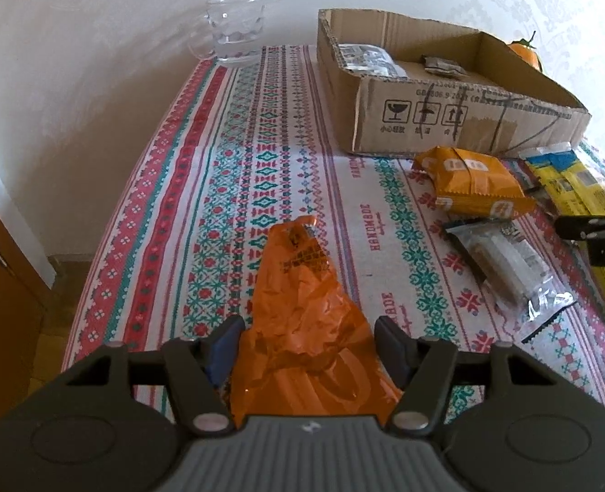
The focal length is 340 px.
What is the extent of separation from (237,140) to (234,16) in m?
0.225

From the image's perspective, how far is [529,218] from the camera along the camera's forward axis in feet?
0.729

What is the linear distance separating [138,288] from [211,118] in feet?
0.640

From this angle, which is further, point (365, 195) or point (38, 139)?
point (38, 139)

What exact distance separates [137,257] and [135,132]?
448 mm

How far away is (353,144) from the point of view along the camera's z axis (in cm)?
24.9

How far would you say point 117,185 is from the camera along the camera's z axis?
61.7 cm

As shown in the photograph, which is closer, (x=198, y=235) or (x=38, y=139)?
(x=198, y=235)

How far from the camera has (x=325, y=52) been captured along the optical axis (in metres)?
0.307

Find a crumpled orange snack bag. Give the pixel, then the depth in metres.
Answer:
[301, 300], 0.144 metres

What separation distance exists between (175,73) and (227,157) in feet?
1.065

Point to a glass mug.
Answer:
[235, 29]

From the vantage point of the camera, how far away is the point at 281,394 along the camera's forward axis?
11.3 centimetres

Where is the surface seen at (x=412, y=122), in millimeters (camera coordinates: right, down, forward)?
(82, -93, 233)

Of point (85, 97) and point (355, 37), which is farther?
point (85, 97)

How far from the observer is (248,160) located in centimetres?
25.9

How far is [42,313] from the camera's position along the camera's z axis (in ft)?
2.310

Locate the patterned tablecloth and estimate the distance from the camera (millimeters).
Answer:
(233, 154), 262 millimeters

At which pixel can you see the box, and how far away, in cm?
(442, 118), 23.0 cm

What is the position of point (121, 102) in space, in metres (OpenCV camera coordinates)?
(-0.314, -0.246, 0.487)

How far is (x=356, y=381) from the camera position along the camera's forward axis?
11.9 centimetres
